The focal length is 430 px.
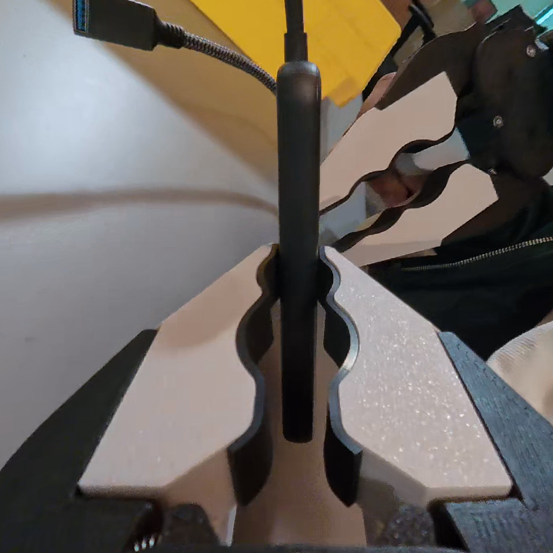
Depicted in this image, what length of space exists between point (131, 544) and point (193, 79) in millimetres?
281

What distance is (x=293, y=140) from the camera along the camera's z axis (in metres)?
0.109

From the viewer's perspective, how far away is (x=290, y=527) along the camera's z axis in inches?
6.28

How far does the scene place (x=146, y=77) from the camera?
9.87 inches

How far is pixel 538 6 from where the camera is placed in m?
4.776

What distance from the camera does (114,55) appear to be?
9.42 inches

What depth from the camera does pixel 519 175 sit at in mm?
209

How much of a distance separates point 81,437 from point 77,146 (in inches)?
5.87

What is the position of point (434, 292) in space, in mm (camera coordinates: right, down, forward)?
(136, 13, 360)

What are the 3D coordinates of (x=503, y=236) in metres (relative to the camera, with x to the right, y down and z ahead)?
(0.206, -0.036, 0.377)

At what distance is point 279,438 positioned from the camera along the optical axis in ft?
0.584

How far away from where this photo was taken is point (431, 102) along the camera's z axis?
19.1 centimetres

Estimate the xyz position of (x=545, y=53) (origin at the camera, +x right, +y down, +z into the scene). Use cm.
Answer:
(13.4, -11.1, 20.9)

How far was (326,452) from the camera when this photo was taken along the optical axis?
0.080 m
